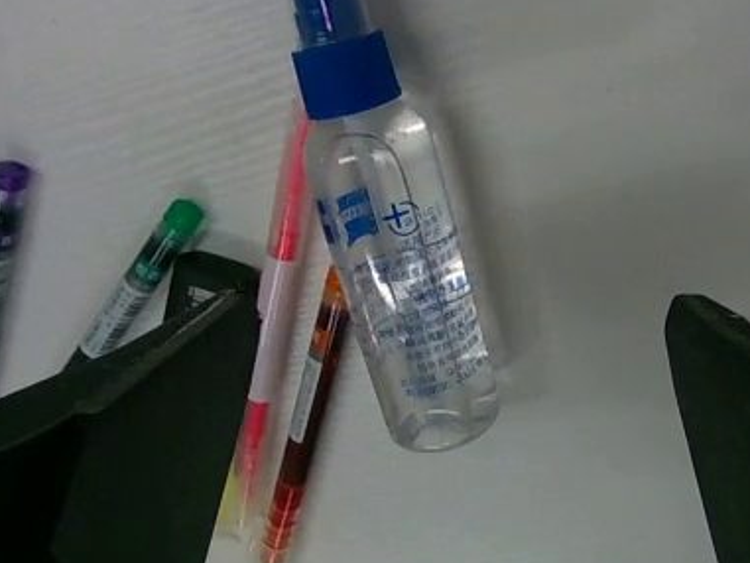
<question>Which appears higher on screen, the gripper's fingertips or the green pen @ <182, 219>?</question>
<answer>the green pen @ <182, 219></answer>
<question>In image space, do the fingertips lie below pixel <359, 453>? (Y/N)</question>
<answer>N</answer>
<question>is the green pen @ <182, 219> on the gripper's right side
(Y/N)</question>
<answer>N</answer>
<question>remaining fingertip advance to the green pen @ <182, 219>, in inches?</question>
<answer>2.1</answer>
